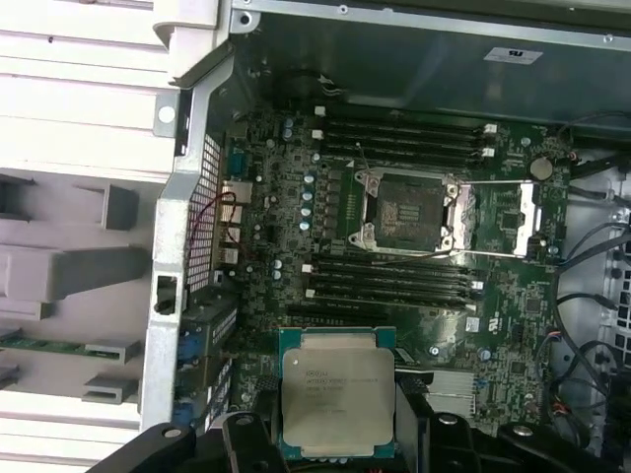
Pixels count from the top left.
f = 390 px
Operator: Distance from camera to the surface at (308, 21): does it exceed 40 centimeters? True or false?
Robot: False
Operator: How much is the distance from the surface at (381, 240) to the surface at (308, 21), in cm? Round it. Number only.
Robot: 20
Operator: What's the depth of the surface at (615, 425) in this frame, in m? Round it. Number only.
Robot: 0.30
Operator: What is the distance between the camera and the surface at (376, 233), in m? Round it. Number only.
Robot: 0.35
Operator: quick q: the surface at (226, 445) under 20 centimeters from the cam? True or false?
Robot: True
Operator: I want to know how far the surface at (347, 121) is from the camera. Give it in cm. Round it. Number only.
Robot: 35
